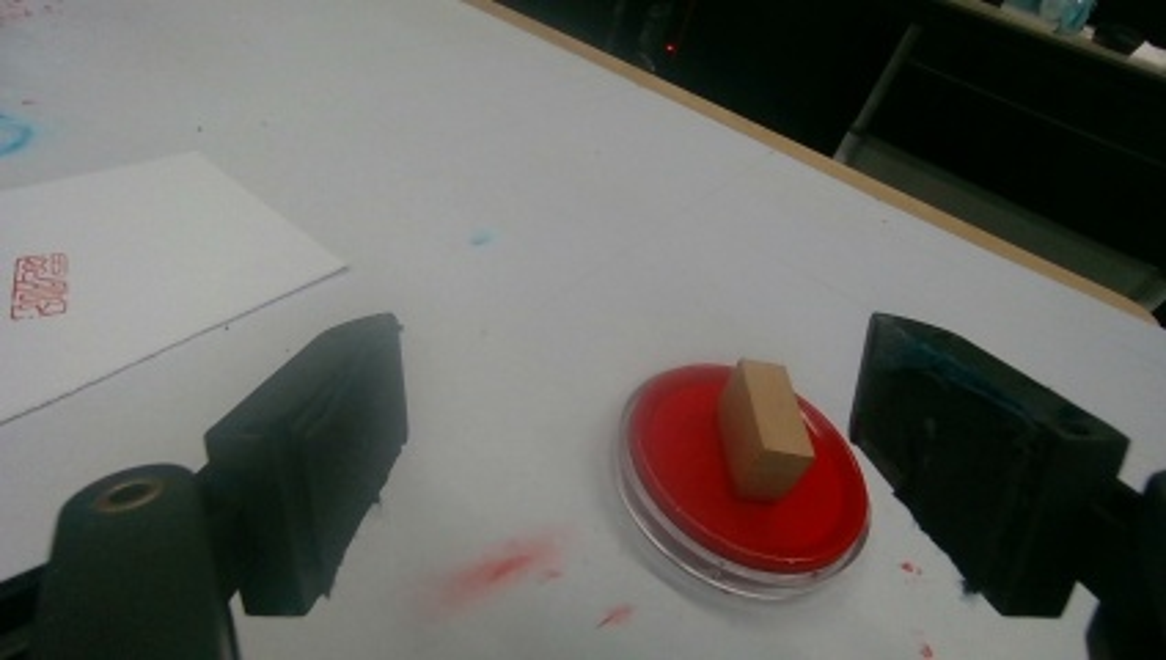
x, y, z in millimetres of the red imprint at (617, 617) relative to the camera (x right, y up, z backward)?
Answer:
9, -74, -153
